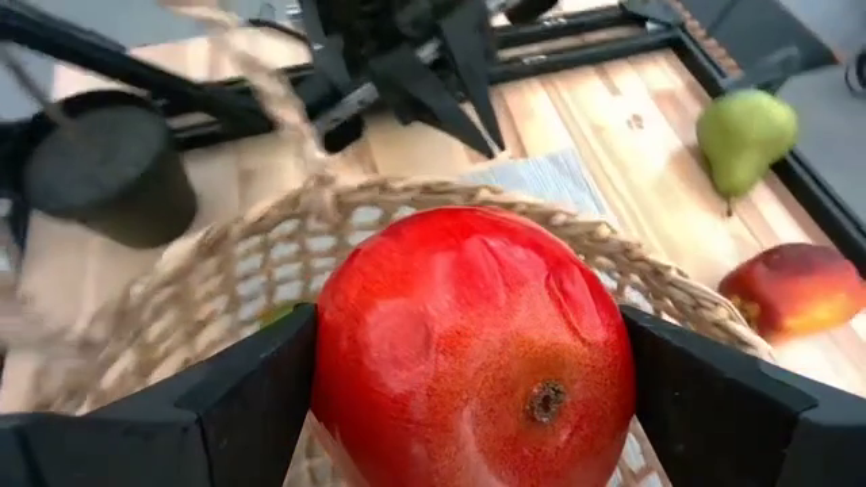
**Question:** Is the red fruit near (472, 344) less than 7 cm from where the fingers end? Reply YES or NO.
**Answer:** YES

